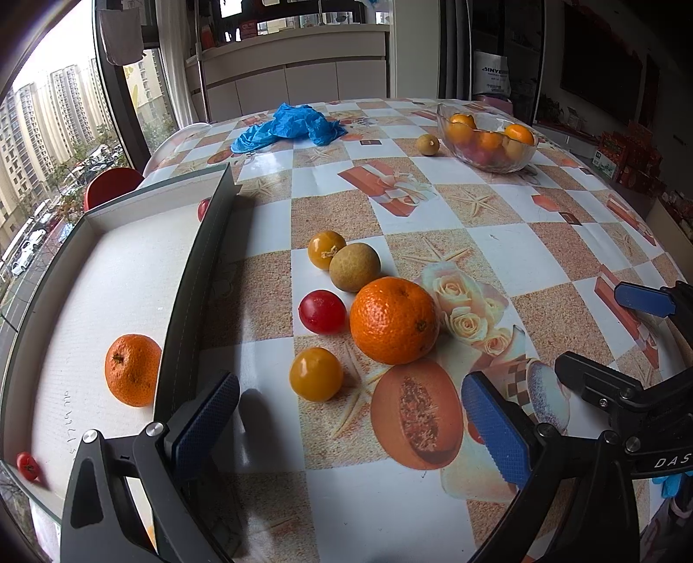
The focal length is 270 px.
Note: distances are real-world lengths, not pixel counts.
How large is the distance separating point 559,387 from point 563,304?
0.06m

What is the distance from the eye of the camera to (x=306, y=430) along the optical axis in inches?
4.06

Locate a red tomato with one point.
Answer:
[204,209]

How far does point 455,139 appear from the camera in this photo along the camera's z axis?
22.4 centimetres

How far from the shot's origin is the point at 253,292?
151 millimetres

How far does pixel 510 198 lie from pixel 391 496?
25.0cm

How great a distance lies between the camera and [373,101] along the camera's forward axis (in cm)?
45.9

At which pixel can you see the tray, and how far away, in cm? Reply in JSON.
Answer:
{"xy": [191, 277], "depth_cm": 12.7}

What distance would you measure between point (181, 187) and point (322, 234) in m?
0.17

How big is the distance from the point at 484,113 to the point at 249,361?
0.62 m

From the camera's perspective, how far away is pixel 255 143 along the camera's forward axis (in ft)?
1.00

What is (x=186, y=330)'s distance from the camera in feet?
0.38

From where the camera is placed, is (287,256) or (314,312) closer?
(314,312)

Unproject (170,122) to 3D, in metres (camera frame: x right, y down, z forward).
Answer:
(-1.100, -1.064, 1.098)

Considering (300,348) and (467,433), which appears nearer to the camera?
(467,433)

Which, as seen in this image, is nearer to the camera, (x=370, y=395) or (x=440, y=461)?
(x=440, y=461)

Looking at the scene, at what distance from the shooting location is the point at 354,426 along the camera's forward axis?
10.3 centimetres

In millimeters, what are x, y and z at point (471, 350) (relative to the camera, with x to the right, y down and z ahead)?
(60, 27, 121)

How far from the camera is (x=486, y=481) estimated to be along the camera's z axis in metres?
0.08
